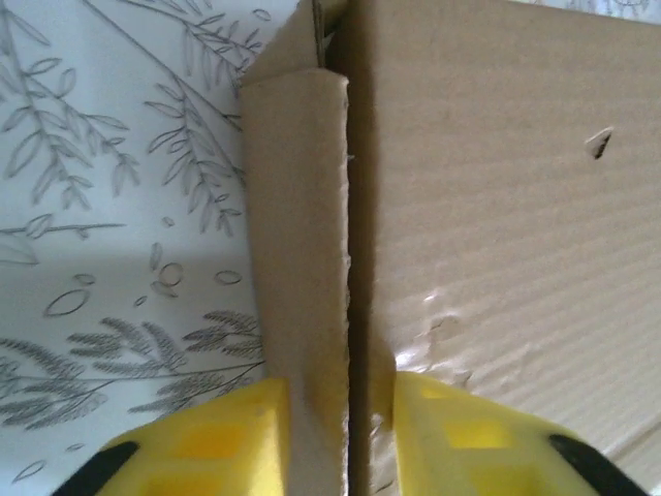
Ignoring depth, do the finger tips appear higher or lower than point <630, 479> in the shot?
higher
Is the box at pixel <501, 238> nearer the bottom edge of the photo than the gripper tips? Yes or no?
no
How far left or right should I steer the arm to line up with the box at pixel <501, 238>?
0.043 meters right
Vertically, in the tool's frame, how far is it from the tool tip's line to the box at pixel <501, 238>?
0.027 meters up
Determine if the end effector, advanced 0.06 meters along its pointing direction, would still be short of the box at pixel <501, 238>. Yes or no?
no
